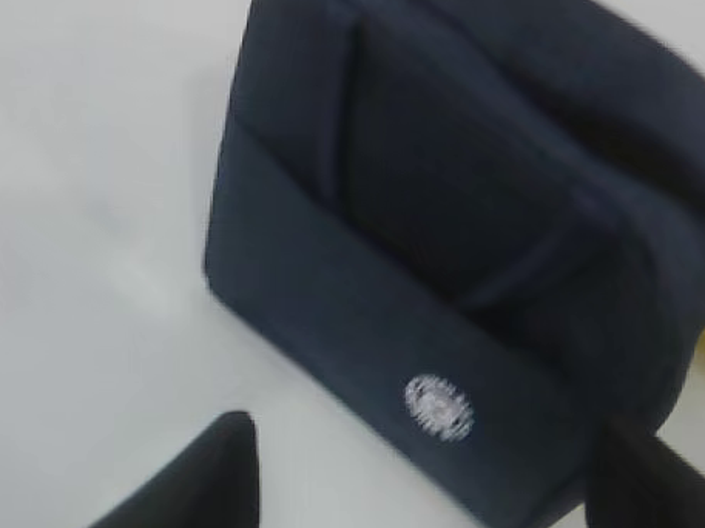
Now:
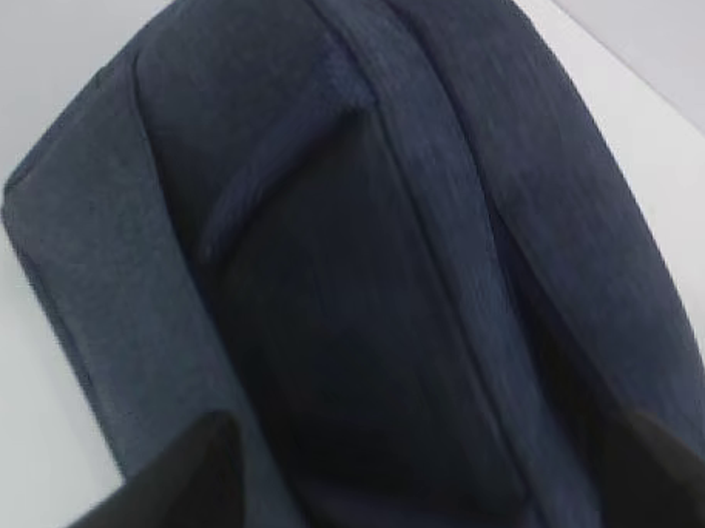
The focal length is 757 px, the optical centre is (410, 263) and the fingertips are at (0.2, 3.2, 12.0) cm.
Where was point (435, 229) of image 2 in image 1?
[435, 62]
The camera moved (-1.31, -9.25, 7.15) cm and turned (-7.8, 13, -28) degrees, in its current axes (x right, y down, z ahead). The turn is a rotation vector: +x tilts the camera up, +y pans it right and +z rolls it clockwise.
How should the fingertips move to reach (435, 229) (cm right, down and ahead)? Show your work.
In image 1: (435, 62)
Lens distortion: small
Corrected for the turn = (435, 62) rotated by (7.8, -13, 28) degrees = (388, -55)
Shift in y = -55 - 229 = -284 px
Pixels from centre = -55 - 263 = -318 px
Depth = (focal length * move down - pixels from centre * move ahead) / shift = (757 * (-9.25) - (-318) * 7.15) / (-284) = (-7002.25 - (-2273.7)) / (-284) = -4728.55 / (-284) = 16.6 cm
Right of the camera = (x - centre x) * depth / focal length = (435 - 410) * 16.6 / 757 = 0.5 cm
Down from the camera = (y - centre y) * depth / focal length = (229 - 263) * 16.6 / 757 = -0.7 cm
From the fingertips = (right, down, depth) - fingertips = (0.5, -0.7, 16.6) - (0.2, 3.2, 12.0) = (0.3, -3.9, 4.6) cm
Between the fingers? no
